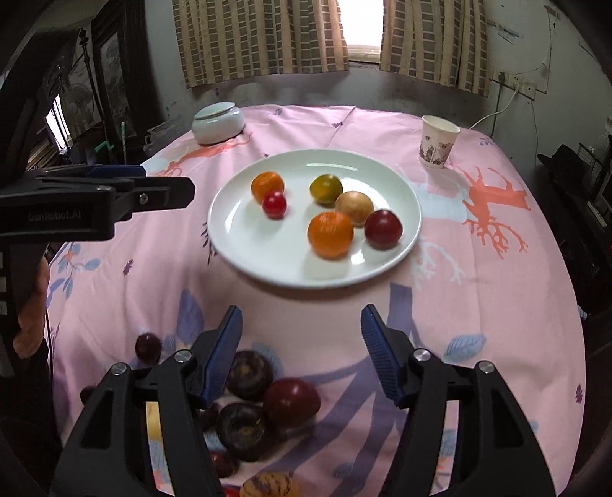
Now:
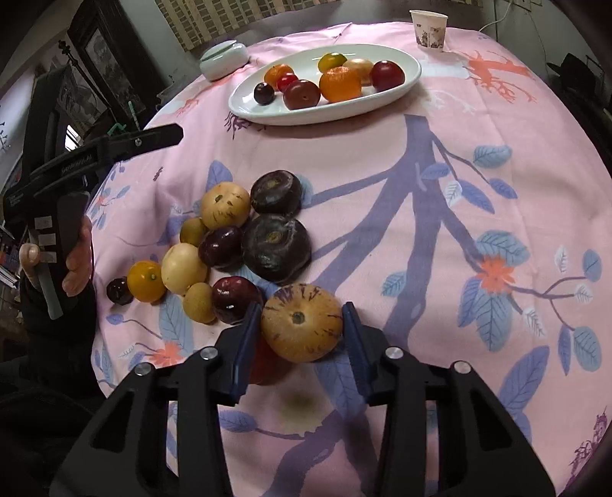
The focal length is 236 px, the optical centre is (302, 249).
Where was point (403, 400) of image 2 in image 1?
on the gripper
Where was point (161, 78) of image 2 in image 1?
[159, 108]
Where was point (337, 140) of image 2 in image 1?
[316, 312]
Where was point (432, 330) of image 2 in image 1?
out of view
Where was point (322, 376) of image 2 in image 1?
out of view
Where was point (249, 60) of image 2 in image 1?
[242, 130]
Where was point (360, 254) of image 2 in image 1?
[318, 445]
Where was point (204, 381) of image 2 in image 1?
on the gripper
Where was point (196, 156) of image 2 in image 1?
[168, 266]
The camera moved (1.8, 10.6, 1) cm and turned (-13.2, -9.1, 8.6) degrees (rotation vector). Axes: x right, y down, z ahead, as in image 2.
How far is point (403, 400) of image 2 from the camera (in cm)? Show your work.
Match in image 1: it moves with the camera, so can't triangulate
Depth ≈ 5.3 cm
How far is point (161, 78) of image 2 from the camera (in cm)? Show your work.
Match in image 1: (159, 108)
Lens distortion: too large to triangulate
Depth ≈ 113.5 cm
